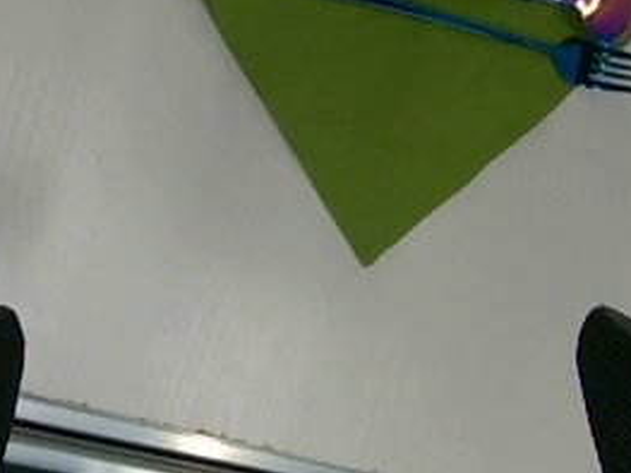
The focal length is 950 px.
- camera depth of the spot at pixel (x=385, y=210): 43.7cm.
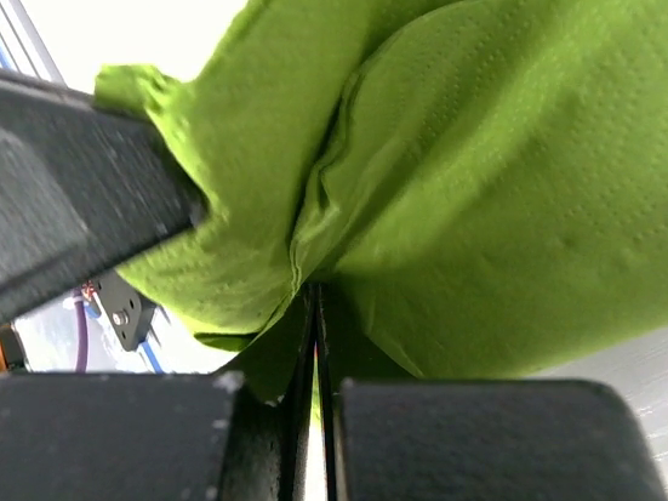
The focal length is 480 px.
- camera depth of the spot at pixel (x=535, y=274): 9.8cm.
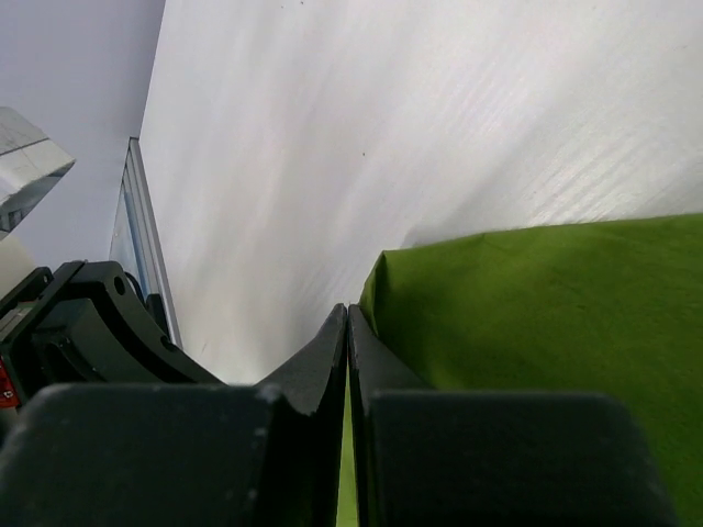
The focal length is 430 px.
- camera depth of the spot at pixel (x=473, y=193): 12.4cm.
